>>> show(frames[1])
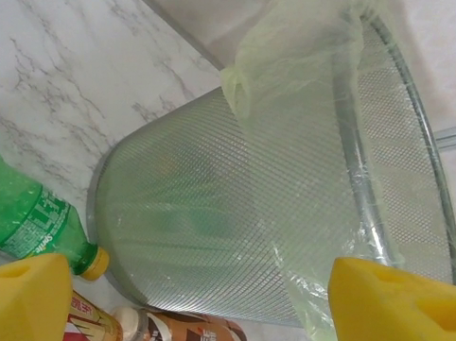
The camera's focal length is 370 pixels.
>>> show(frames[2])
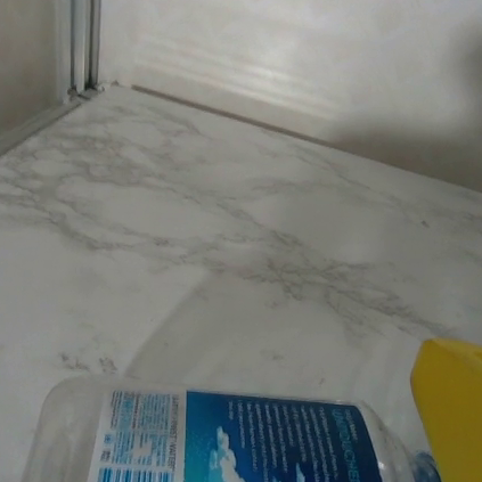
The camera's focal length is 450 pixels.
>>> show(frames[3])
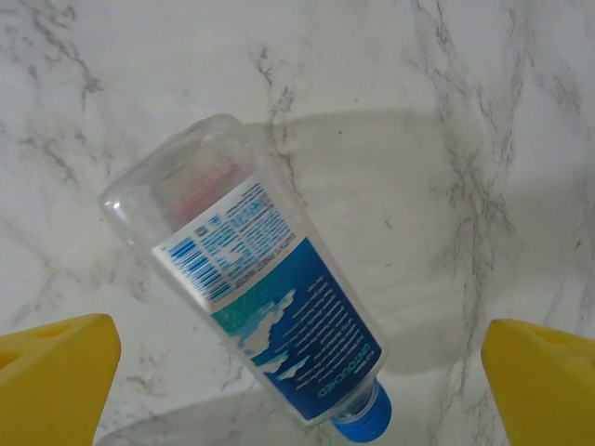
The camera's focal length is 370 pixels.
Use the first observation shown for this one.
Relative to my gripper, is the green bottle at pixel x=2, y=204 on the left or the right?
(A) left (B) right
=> A
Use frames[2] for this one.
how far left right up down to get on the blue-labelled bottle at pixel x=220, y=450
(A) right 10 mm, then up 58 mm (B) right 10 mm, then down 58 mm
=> B
